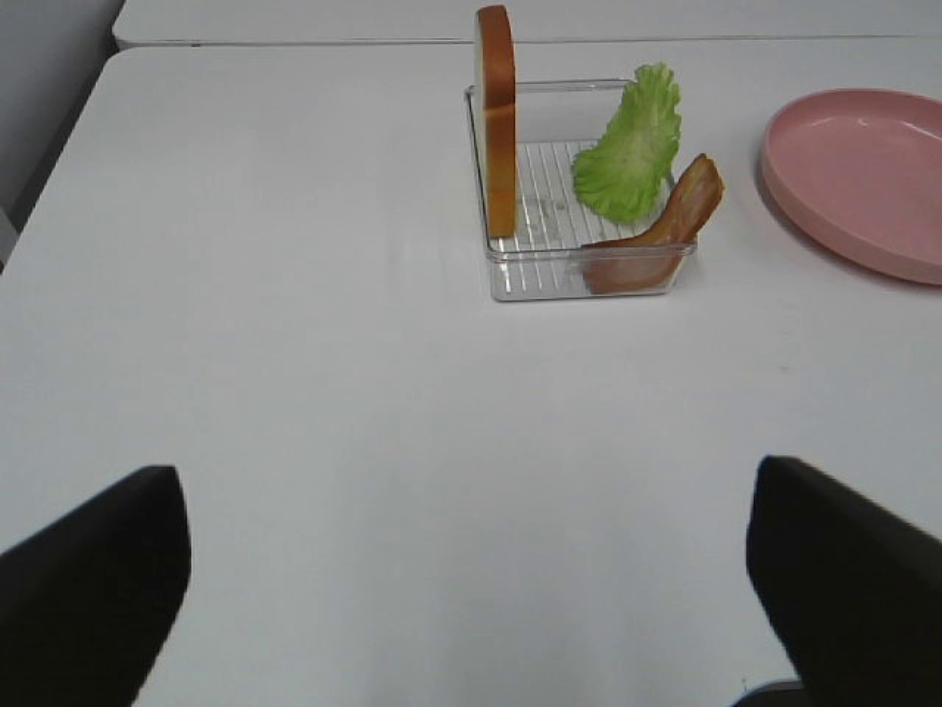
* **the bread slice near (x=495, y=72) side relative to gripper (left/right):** Right
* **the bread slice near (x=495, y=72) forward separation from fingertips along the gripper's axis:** 0.37 m
